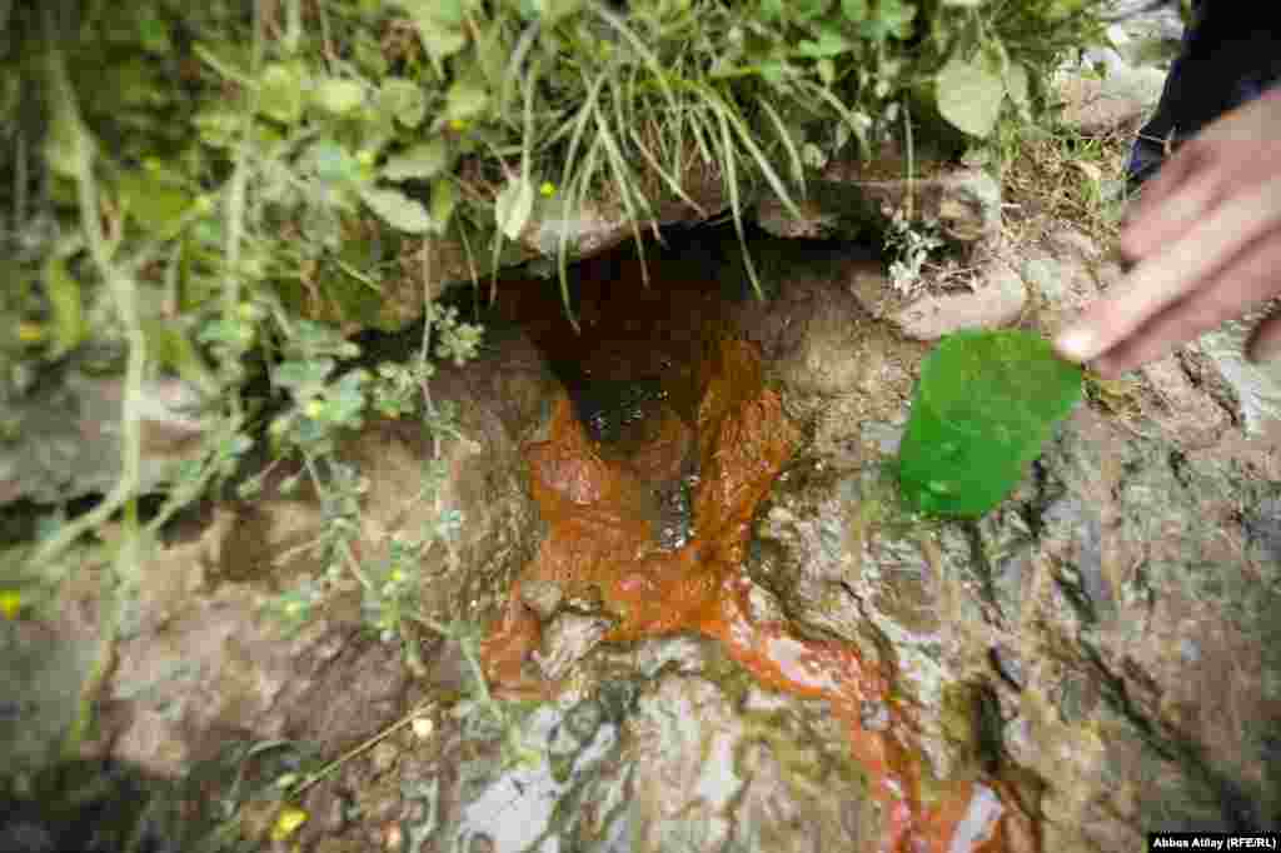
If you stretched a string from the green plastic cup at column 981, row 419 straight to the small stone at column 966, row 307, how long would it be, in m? 0.097
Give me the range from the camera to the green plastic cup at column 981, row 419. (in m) 0.393
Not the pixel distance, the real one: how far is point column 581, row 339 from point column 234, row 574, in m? 0.309
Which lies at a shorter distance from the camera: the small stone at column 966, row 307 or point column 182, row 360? point column 182, row 360
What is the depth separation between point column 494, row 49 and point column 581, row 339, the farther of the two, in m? 0.279
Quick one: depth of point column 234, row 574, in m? 0.334
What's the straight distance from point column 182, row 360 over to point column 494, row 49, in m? 0.161
